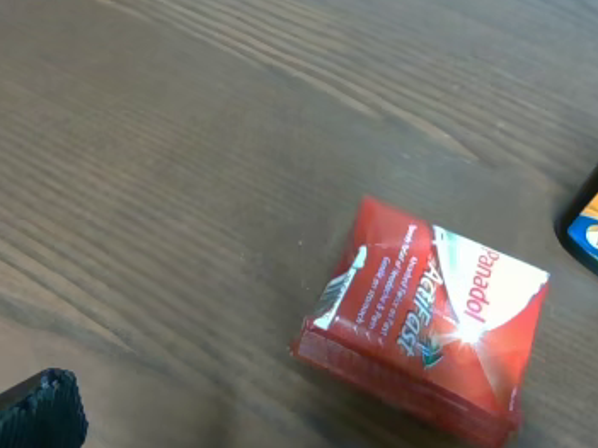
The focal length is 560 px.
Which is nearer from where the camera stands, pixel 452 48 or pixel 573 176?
pixel 573 176

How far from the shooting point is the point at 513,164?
0.308 meters

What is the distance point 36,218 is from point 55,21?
150 mm

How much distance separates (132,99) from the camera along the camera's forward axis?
303 mm

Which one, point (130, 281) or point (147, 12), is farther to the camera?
point (147, 12)

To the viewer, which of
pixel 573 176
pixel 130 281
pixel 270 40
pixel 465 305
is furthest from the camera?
pixel 270 40

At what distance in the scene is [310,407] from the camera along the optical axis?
216mm

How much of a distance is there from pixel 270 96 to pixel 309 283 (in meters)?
0.124

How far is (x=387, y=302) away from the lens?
207 millimetres

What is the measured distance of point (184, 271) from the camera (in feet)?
0.802

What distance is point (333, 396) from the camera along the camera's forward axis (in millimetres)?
219

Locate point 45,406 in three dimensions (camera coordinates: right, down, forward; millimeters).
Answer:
(-41, 30, 93)

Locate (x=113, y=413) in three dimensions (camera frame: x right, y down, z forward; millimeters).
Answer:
(-67, 68, 207)

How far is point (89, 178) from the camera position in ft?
0.884

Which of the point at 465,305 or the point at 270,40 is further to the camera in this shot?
the point at 270,40

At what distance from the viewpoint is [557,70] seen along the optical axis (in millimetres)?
368

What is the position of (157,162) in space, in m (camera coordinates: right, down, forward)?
(-0.070, -0.031, 0.279)

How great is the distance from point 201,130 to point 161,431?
0.154 metres

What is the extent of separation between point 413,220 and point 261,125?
0.112 metres

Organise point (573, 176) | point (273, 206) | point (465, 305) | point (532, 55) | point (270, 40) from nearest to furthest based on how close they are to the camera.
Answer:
point (465, 305) < point (273, 206) < point (573, 176) < point (270, 40) < point (532, 55)

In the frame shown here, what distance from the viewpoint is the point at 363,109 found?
0.320 meters

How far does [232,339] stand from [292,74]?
17.3cm

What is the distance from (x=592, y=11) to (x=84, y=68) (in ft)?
1.255
